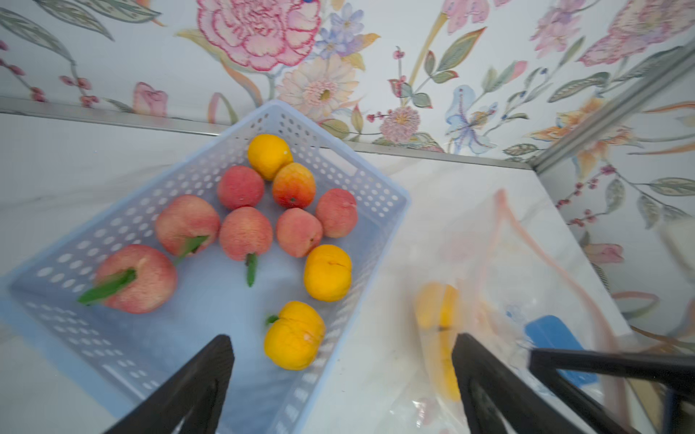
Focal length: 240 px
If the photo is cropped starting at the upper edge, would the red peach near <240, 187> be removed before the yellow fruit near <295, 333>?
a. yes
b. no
a
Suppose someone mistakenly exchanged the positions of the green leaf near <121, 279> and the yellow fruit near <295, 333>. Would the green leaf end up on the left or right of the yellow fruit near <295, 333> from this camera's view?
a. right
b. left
a
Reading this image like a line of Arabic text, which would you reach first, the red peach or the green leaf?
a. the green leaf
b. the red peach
b
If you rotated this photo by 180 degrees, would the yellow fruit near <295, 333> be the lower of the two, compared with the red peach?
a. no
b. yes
a
